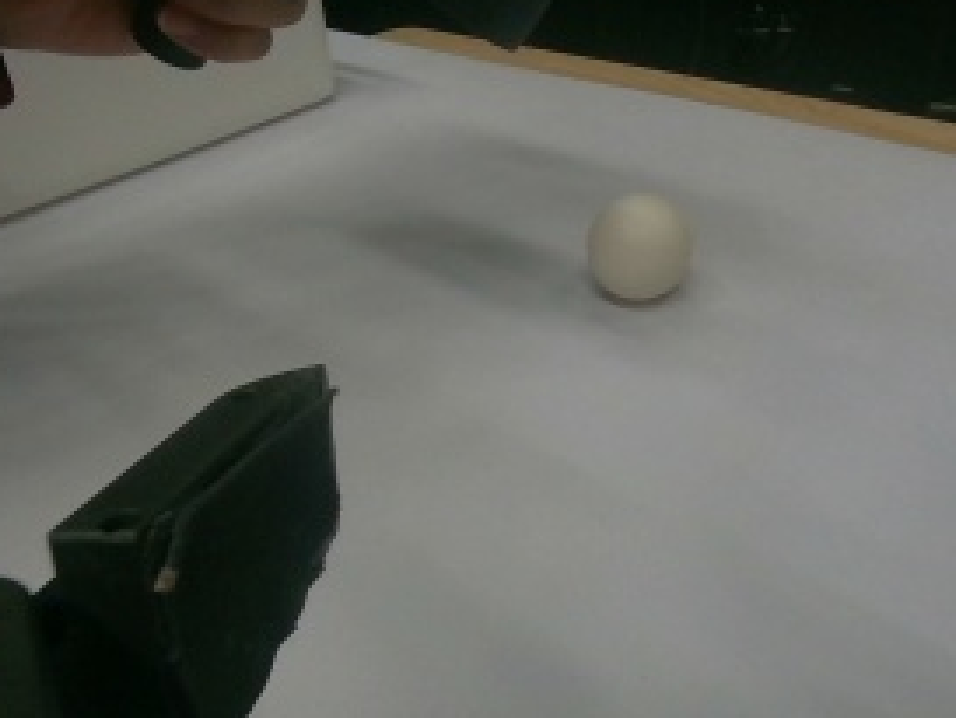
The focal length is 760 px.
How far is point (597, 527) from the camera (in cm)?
21.0
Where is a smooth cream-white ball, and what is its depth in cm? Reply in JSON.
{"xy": [639, 239], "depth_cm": 27.5}
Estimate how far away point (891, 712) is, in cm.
16.5
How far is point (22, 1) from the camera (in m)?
0.23
